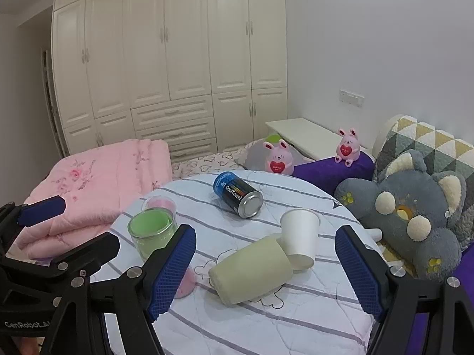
Suppose an object were set at the exact midpoint of the white paper cup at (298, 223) and the grey plush toy. Would it show up right of the white paper cup in the image?
yes

Were the white paper cup and the grey plush toy swapped, would the camera then see the grey plush toy to the left or right of the white paper cup?
left

Would the white paper cup need a longer hook than the grey plush toy to pull it in to the camera?
no

